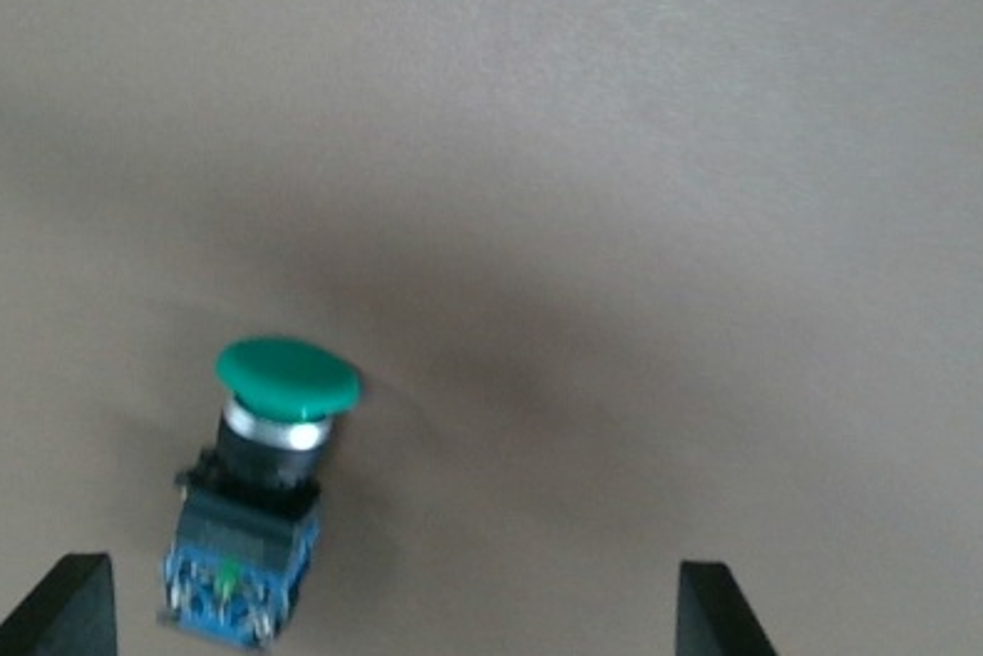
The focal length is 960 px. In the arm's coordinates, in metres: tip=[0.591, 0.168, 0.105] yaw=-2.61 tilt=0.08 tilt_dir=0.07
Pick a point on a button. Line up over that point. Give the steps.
Button: pixel (259, 480)
Spot straight below the gripper: (453, 414)
Gap right in the picture ~ -0.048 m
Gap up in the picture ~ -0.011 m
Picture right, in the arm's axes = (cos(yaw), sin(yaw)) = (cos(-2.61), sin(-2.61)) = (-0.862, -0.507)
Picture up, in the arm's axes = (-sin(yaw), cos(yaw)) = (0.507, -0.862)
Move = gap right * picture right + gap up * picture up = -0.048 * (-0.862, -0.507) + (-0.011) * (0.507, -0.862) = (0.036, 0.034) m
Target = tip + move = (0.591, 0.168) + (0.036, 0.034) = (0.627, 0.202) m
Distance to move = sqrt(0.036**2 + 0.034**2) = 0.050 m
Lined up before the move (within 0.02 m)? 0.050 >= 0.02, so no
